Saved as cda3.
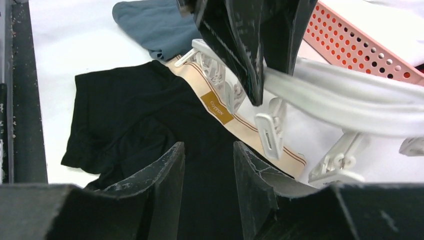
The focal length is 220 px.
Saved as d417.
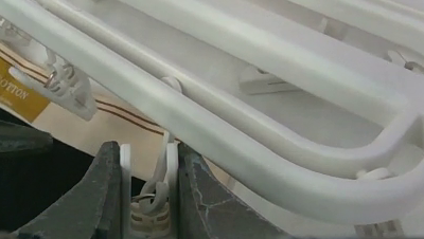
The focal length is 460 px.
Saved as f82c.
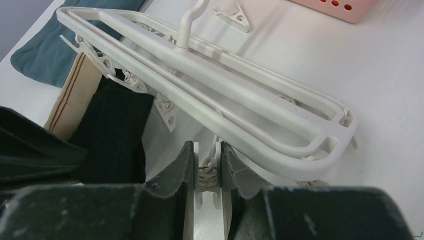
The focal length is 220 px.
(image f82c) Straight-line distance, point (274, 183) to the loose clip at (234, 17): 22.2 centimeters.
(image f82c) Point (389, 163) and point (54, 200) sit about 25.2 centimeters from each other.
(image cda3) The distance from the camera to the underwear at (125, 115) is 31.2 centimeters.
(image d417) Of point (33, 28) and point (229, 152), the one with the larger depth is point (33, 28).
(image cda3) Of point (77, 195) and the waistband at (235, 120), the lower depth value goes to point (77, 195).
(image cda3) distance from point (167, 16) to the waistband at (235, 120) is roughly 26.4 centimeters
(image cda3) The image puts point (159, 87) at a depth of 34.7 centimeters.
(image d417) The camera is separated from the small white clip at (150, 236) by 13.5 centimeters.
